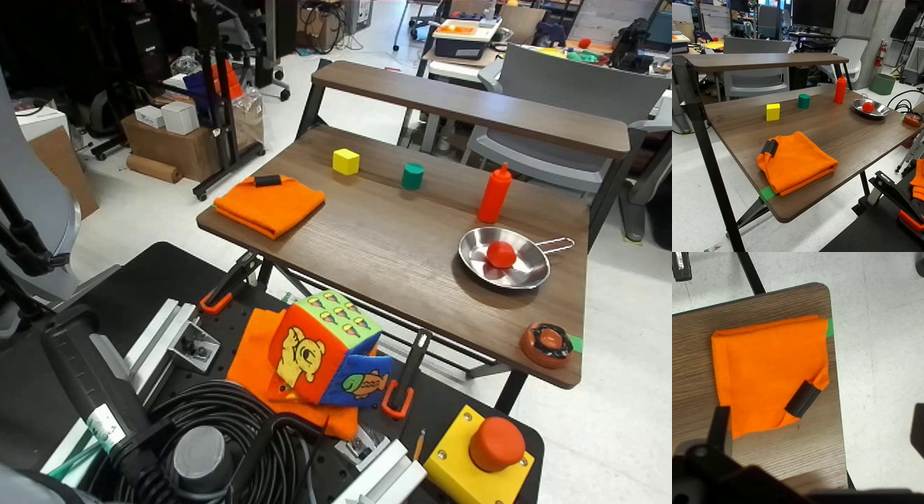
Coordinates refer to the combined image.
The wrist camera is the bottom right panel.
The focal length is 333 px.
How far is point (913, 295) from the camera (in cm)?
125.0
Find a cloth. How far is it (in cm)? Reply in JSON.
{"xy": [770, 372], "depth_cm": 44.5}
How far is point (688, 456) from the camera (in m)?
0.113
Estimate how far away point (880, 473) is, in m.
1.568
